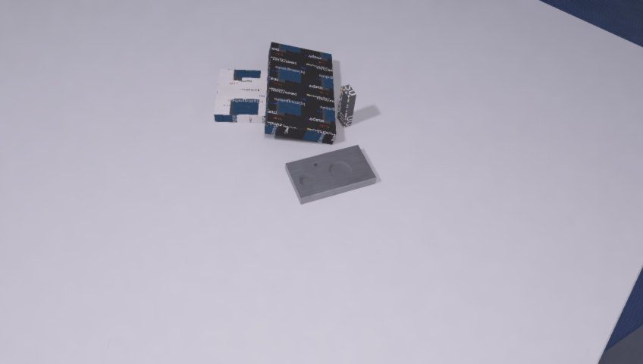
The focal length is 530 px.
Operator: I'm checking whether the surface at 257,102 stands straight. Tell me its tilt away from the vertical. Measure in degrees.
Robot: 90
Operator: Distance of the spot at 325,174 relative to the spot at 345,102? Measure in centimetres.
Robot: 9.0
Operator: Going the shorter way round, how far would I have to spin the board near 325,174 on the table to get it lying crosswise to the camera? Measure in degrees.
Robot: 22
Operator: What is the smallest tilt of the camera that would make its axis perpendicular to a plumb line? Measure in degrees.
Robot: 53
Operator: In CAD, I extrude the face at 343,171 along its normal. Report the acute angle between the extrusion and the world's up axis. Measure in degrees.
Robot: 0
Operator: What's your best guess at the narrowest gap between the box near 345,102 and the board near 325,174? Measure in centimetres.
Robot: 3.8
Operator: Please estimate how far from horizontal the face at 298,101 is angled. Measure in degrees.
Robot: 12
